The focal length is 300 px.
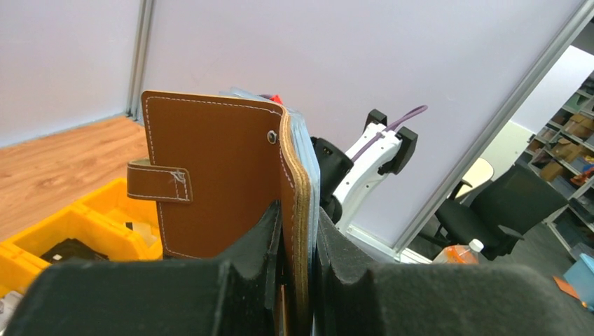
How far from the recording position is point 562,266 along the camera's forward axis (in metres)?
3.526

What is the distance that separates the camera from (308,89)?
2.848ft

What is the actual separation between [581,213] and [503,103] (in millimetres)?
4698

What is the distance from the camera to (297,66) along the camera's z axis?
85.3 centimetres

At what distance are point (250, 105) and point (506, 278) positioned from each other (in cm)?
14.1

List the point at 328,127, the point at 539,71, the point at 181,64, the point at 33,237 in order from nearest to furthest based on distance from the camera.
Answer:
the point at 33,237, the point at 539,71, the point at 328,127, the point at 181,64

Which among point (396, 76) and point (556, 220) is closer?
point (396, 76)

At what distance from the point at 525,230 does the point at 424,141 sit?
6.303 ft

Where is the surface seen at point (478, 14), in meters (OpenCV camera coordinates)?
(0.407, -0.362, 0.689)

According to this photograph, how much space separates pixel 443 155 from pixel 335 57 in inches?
15.74

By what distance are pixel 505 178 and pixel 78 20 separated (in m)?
2.888

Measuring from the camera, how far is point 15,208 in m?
0.590

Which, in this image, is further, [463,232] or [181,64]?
[463,232]

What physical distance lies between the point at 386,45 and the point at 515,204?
7.161 ft

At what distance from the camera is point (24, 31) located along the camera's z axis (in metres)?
0.649

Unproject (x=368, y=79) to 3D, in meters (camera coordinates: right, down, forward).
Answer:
(0.179, -0.247, 0.812)

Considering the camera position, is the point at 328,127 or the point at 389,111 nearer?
the point at 389,111

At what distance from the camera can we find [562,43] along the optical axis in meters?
0.656

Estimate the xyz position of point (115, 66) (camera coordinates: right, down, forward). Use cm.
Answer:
(-57.0, -32.0, 91.2)

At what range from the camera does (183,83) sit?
97.6cm

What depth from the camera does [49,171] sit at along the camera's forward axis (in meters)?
0.696

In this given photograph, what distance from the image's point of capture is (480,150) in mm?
790

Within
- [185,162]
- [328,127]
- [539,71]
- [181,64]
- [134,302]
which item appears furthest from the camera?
[181,64]
